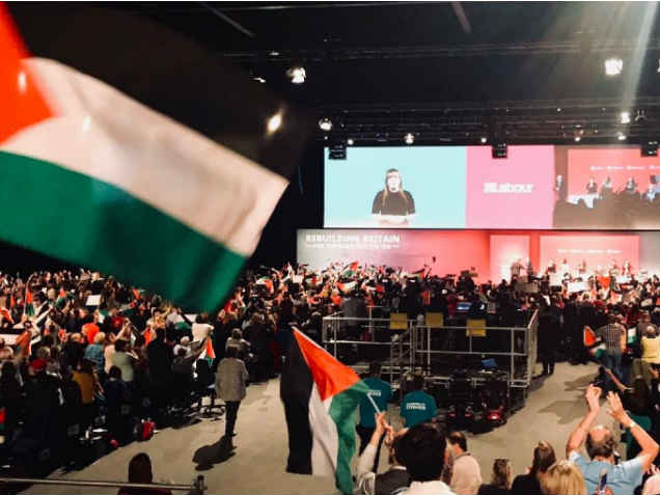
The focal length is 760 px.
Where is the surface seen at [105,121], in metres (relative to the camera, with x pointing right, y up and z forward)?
(-0.82, 0.46, 2.75)

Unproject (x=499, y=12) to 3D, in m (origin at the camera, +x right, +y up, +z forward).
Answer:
(2.67, 3.69, 12.06)

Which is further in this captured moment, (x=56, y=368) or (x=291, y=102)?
(x=56, y=368)

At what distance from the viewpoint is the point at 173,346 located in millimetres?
11791

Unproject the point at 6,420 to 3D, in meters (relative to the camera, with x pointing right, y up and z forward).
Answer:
(-3.47, -1.86, 8.12)

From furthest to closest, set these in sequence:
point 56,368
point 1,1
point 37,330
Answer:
point 37,330 → point 56,368 → point 1,1

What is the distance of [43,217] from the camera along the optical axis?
2779 mm

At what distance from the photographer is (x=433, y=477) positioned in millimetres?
2989

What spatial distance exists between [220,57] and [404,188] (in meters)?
23.7

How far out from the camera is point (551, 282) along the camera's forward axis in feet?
83.8

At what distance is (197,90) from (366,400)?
6070mm

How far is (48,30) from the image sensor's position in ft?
8.67

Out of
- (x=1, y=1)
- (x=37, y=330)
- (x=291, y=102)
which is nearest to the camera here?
(x=1, y=1)

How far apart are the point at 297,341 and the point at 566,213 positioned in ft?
73.3

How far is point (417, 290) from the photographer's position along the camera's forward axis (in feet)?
54.2

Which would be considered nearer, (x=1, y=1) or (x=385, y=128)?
(x=1, y=1)

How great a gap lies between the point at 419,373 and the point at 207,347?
425 centimetres

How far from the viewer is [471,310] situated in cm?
1378

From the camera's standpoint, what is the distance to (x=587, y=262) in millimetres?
26164

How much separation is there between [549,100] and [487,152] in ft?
25.3

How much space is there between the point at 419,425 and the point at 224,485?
5583 mm

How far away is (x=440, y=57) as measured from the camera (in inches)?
590
